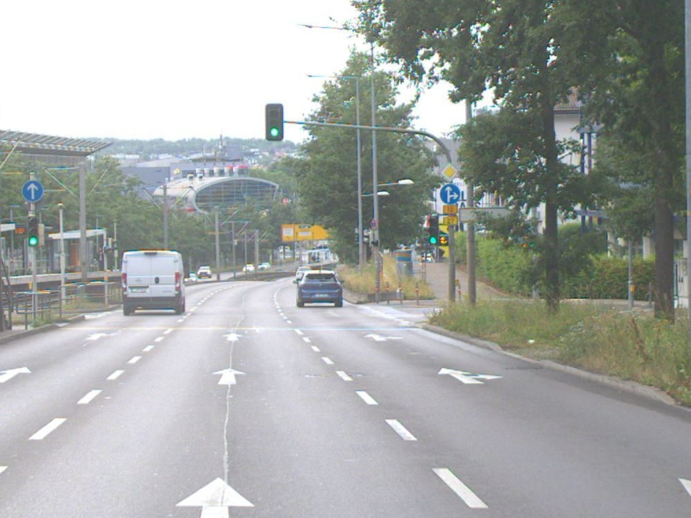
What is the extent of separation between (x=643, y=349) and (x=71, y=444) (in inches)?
592

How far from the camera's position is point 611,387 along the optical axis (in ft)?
97.2

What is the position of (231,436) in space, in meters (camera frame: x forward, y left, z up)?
(21.11, 1.00, -1.56)

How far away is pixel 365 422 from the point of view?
76.6 ft

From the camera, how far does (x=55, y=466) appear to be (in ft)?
58.6

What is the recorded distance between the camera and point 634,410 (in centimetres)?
2509

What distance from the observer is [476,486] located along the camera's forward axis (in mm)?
16484

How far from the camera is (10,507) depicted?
48.4 ft

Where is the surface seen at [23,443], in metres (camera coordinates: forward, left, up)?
(20.17, 2.73, -1.56)

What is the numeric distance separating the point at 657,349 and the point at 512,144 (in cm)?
1710

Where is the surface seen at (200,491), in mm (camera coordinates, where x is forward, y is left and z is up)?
(15973, 974, -1549)

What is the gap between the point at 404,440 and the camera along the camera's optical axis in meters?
20.7

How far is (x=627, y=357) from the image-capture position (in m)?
32.8

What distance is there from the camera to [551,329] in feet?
150
